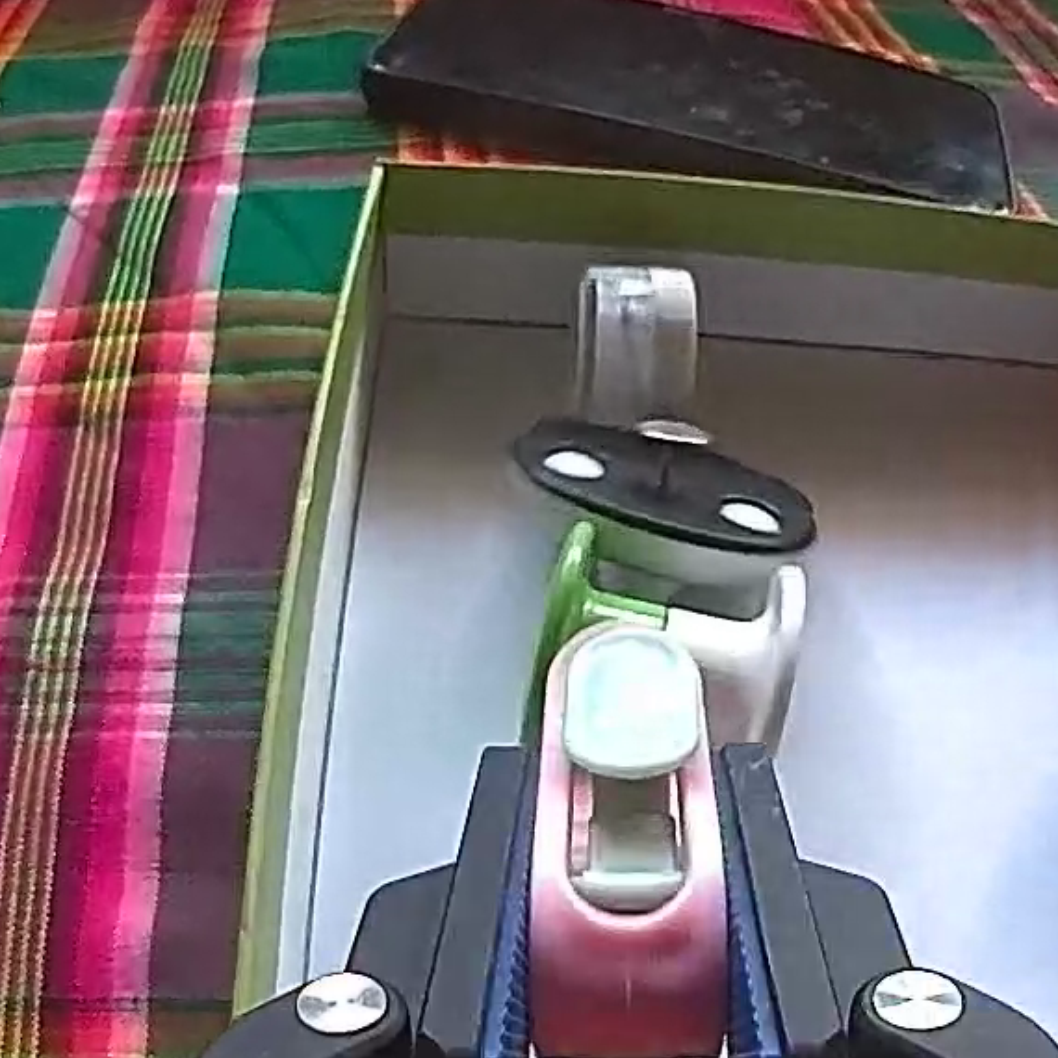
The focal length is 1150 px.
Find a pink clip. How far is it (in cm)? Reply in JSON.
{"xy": [633, 941], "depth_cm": 9.8}
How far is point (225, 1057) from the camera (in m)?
0.072
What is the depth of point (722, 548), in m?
0.153
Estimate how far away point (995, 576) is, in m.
0.190
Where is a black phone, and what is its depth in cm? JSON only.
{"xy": [593, 78], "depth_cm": 27.0}
